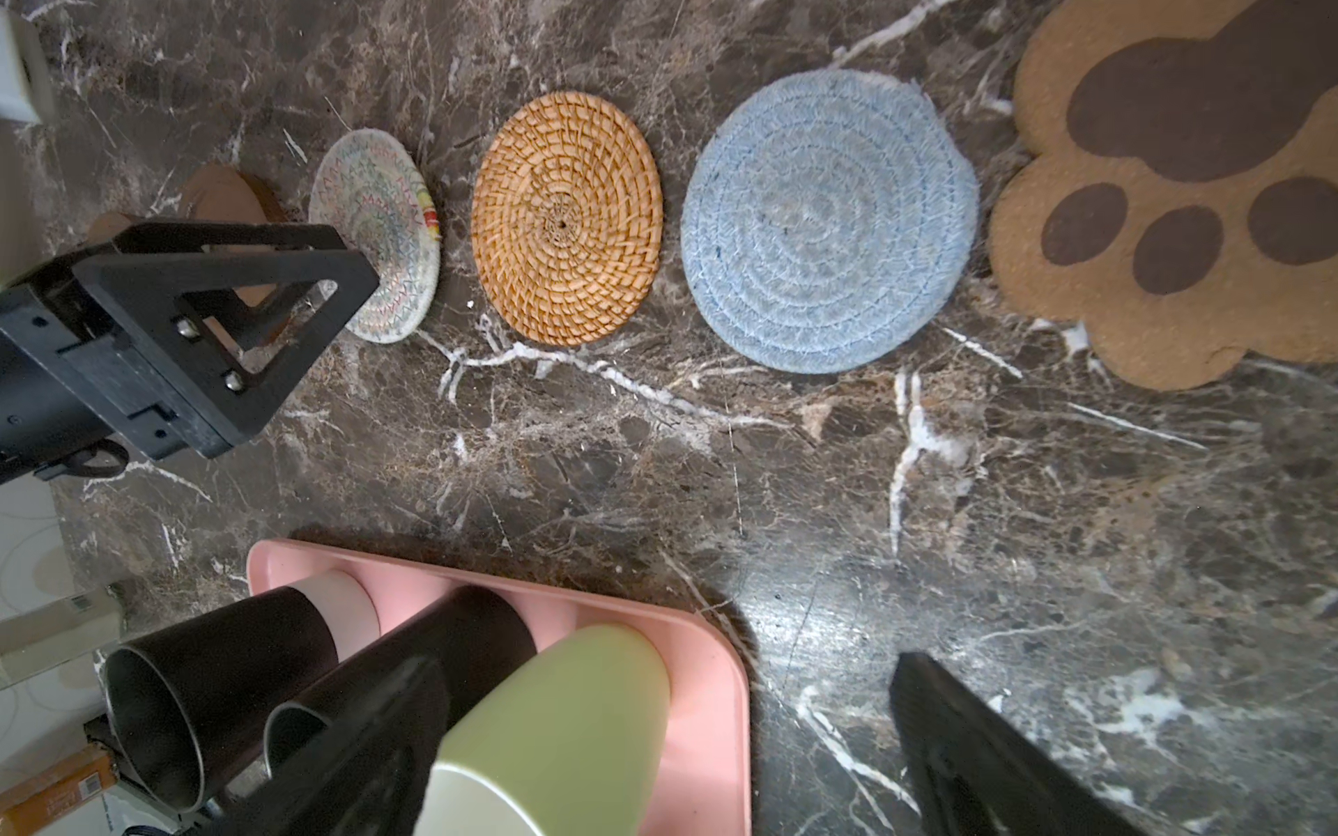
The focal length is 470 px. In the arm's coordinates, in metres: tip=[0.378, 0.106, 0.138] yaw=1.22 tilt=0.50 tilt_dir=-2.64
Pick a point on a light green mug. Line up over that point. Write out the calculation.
Light green mug: at (546, 764)
Spot straight below the gripper: (771, 494)
Error right in the image ~ -0.058 m
Error up in the image ~ -0.068 m
Image right, in the arm's axes = (cos(yaw), sin(yaw)) = (cos(1.22), sin(1.22)) = (0.344, 0.939)
Image up, in the arm's axes = (-sin(yaw), cos(yaw)) = (-0.939, 0.344)
Move = error right * image right + error up * image up = -0.058 * (0.344, 0.939) + (-0.068) * (-0.939, 0.344) = (0.044, -0.078) m
New position = tip + move = (0.378, 0.106) + (0.044, -0.078) = (0.422, 0.028) m
Length of the move = sqrt(0.044**2 + (-0.078)**2) = 0.090 m
Already lined up (within 0.02 m)? 0.090 >= 0.02, so no
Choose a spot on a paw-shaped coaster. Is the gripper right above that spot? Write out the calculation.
Paw-shaped coaster: at (1164, 230)
Spot straight below the gripper: (771, 494)
Error right in the image ~ 0.119 m
Error up in the image ~ 0.095 m
Image right, in the arm's axes = (cos(yaw), sin(yaw)) = (cos(1.22), sin(1.22)) = (0.344, 0.939)
Image up, in the arm's axes = (-sin(yaw), cos(yaw)) = (-0.939, 0.344)
Move = error right * image right + error up * image up = 0.119 * (0.344, 0.939) + 0.095 * (-0.939, 0.344) = (-0.048, 0.144) m
New position = tip + move = (0.378, 0.106) + (-0.048, 0.144) = (0.330, 0.250) m
Length of the move = sqrt((-0.048)**2 + 0.144**2) = 0.152 m
Lined up (within 0.02 m)? 0.152 >= 0.02, so no
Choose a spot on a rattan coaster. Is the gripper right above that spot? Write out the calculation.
Rattan coaster: at (568, 207)
Spot straight below the gripper: (771, 494)
Error right in the image ~ -0.096 m
Error up in the image ~ 0.122 m
Image right, in the arm's axes = (cos(yaw), sin(yaw)) = (cos(1.22), sin(1.22)) = (0.344, 0.939)
Image up, in the arm's axes = (-sin(yaw), cos(yaw)) = (-0.939, 0.344)
Move = error right * image right + error up * image up = -0.096 * (0.344, 0.939) + 0.122 * (-0.939, 0.344) = (-0.148, -0.048) m
New position = tip + move = (0.378, 0.106) + (-0.148, -0.048) = (0.230, 0.058) m
Length of the move = sqrt((-0.148)**2 + (-0.048)**2) = 0.156 m
Lined up (within 0.02 m)? 0.156 >= 0.02, so no
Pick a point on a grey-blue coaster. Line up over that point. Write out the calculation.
Grey-blue coaster: at (829, 210)
Spot straight below the gripper: (771, 494)
Error right in the image ~ 0.020 m
Error up in the image ~ 0.108 m
Image right, in the arm's axes = (cos(yaw), sin(yaw)) = (cos(1.22), sin(1.22)) = (0.344, 0.939)
Image up, in the arm's axes = (-sin(yaw), cos(yaw)) = (-0.939, 0.344)
Move = error right * image right + error up * image up = 0.020 * (0.344, 0.939) + 0.108 * (-0.939, 0.344) = (-0.095, 0.056) m
New position = tip + move = (0.378, 0.106) + (-0.095, 0.056) = (0.283, 0.162) m
Length of the move = sqrt((-0.095)**2 + 0.056**2) = 0.110 m
Already lined up (within 0.02 m)? 0.110 >= 0.02, so no
